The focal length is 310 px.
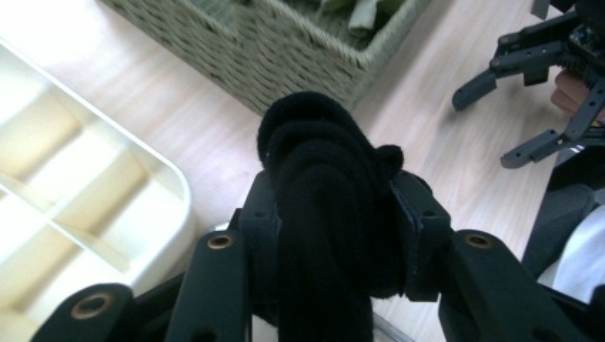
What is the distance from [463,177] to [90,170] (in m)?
0.31

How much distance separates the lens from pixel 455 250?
67mm

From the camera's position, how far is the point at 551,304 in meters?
0.05

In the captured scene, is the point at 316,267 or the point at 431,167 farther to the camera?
the point at 431,167

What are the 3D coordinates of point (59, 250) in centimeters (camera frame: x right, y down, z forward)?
(-15.5, 5.0, 19.5)

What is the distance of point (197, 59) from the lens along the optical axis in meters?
0.25

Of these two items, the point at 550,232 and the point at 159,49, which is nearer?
the point at 159,49

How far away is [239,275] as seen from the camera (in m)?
0.06

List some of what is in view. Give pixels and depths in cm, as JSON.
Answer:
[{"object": "black rolled cloth", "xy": [324, 214], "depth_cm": 7.5}]

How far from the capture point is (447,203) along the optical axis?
0.28m

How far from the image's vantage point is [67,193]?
217 mm

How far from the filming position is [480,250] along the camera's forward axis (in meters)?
0.07

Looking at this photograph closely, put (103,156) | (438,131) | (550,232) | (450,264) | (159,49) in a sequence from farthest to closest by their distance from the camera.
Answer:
(550,232)
(438,131)
(159,49)
(103,156)
(450,264)

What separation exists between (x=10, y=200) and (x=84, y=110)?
97 mm

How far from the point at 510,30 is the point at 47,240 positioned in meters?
0.48

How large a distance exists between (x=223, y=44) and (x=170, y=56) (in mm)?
81

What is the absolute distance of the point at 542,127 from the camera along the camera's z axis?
1.075 feet

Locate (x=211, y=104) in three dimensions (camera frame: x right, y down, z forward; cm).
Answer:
(-7.7, -5.6, 26.2)
